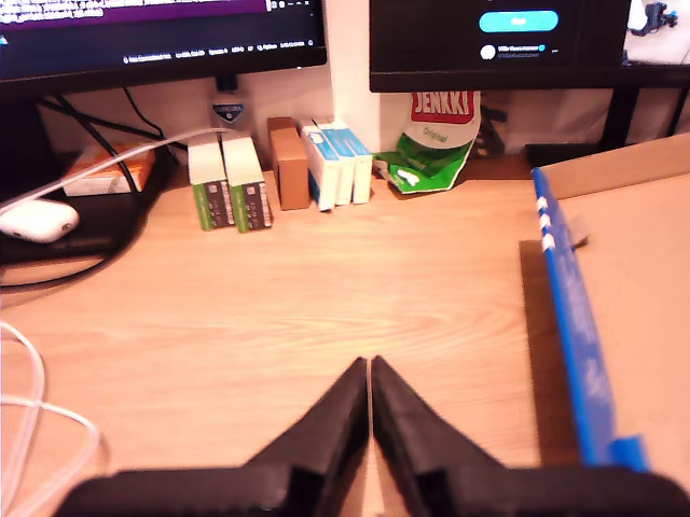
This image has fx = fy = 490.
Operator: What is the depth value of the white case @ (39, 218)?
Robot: 41.9 centimeters
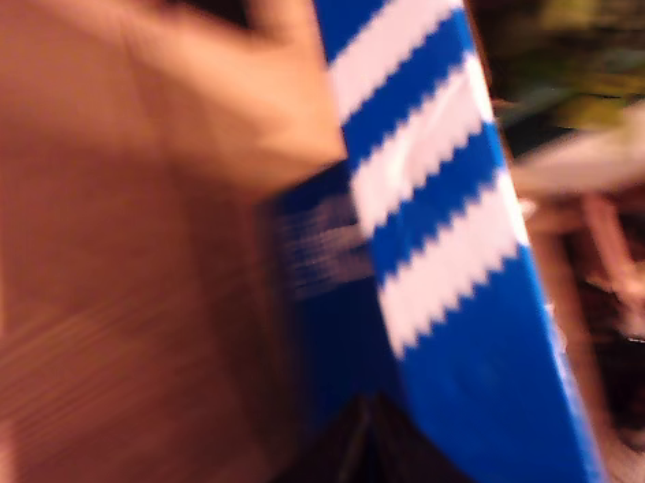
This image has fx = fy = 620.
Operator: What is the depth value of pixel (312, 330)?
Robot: 34.1 centimeters
